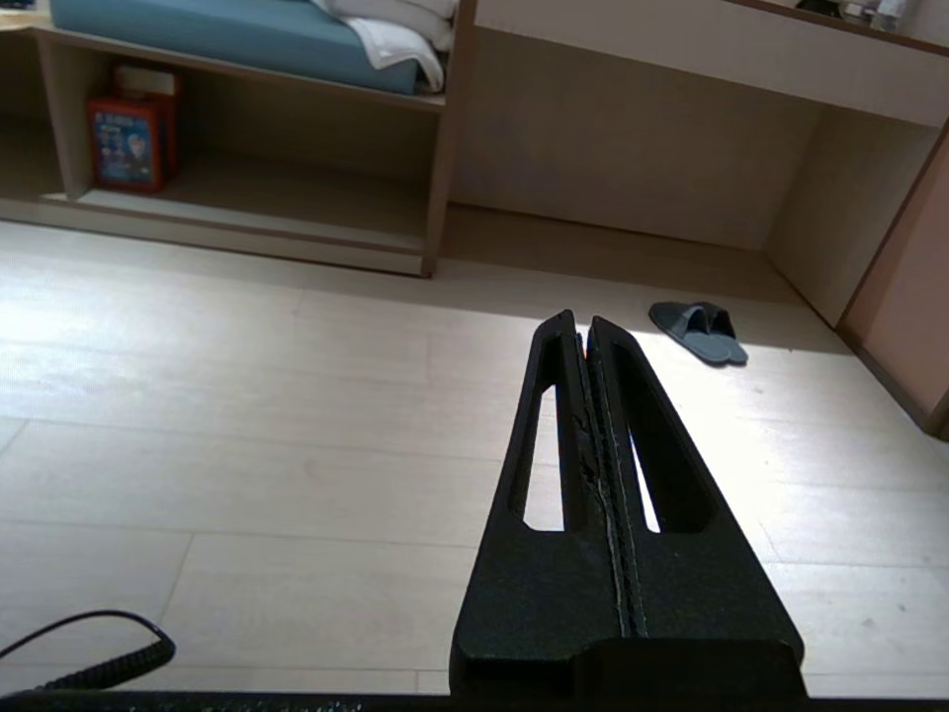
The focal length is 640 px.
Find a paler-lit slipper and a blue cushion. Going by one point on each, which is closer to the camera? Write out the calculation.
Paler-lit slipper: pixel (695, 324), depth ≈ 165.1 cm
Blue cushion: pixel (278, 36), depth ≈ 130.0 cm
Depths: 130.0 < 165.1
Closer to the camera: blue cushion
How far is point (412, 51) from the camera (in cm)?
135.3
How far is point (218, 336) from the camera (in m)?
1.243
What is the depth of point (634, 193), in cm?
211.3
